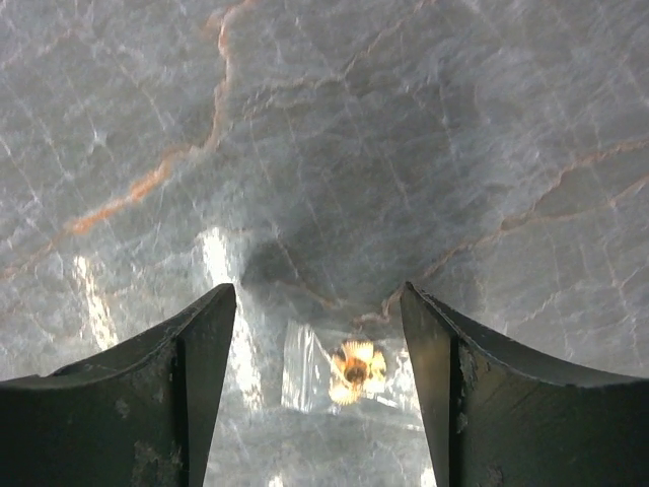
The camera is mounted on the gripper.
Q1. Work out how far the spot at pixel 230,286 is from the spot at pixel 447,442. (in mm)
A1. Around 86mm.

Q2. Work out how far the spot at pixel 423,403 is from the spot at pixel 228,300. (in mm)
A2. Around 73mm.

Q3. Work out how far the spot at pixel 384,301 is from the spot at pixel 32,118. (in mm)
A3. Around 157mm.

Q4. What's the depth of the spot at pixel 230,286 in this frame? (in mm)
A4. Around 143mm.

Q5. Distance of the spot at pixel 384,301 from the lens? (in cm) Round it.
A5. Around 16cm.

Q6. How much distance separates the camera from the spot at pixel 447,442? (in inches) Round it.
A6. Around 4in.

